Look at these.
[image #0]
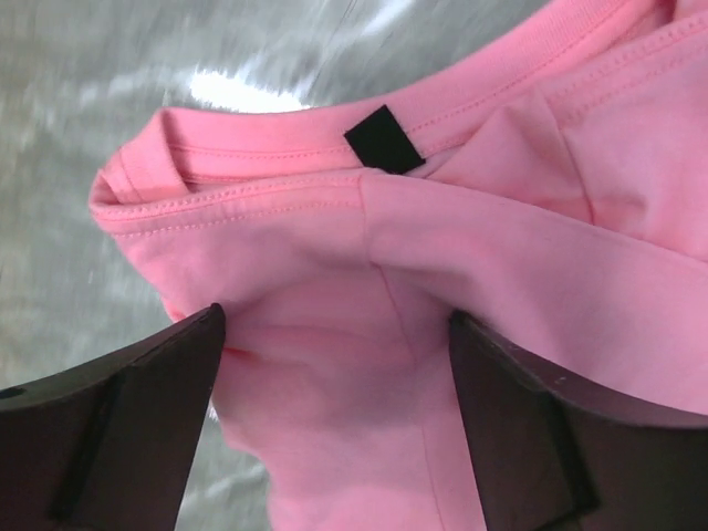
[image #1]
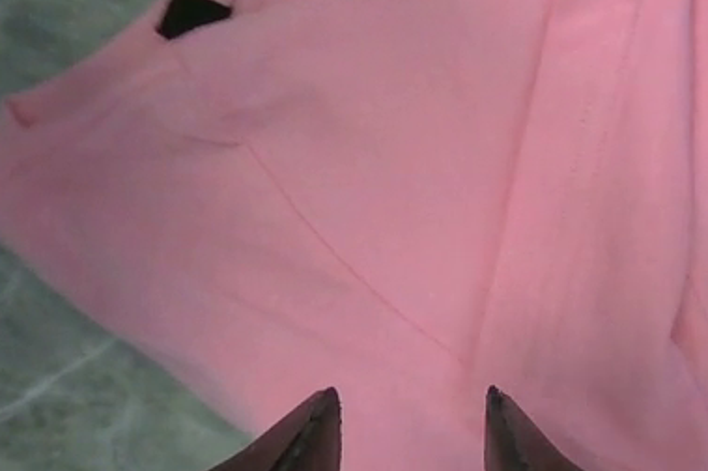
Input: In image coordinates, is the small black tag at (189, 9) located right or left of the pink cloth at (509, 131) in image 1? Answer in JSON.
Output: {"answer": "left"}
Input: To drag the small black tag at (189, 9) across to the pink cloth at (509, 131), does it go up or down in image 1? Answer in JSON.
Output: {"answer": "down"}
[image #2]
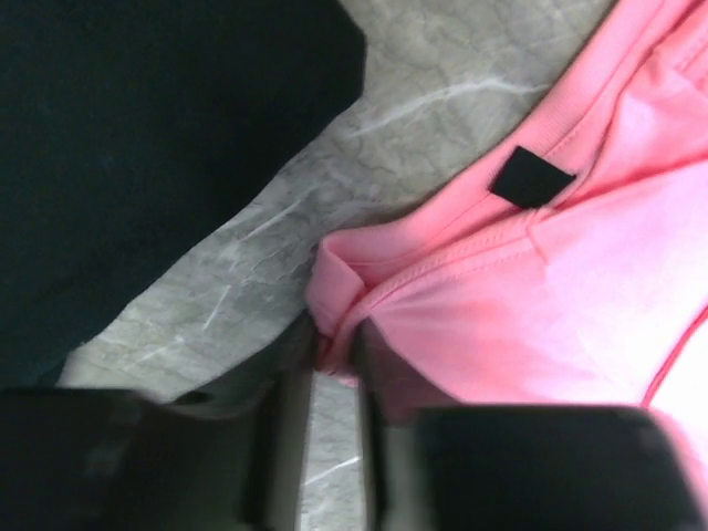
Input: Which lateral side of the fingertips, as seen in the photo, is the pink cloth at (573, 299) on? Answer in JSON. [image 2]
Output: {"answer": "right"}
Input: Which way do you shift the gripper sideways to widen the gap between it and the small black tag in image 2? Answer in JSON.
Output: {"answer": "left"}
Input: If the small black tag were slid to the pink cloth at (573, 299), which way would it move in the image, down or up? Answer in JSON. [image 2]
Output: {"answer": "down"}
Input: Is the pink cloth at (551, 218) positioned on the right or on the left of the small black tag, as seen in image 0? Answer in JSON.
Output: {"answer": "right"}
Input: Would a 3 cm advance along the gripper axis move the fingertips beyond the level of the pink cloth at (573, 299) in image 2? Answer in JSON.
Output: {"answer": true}
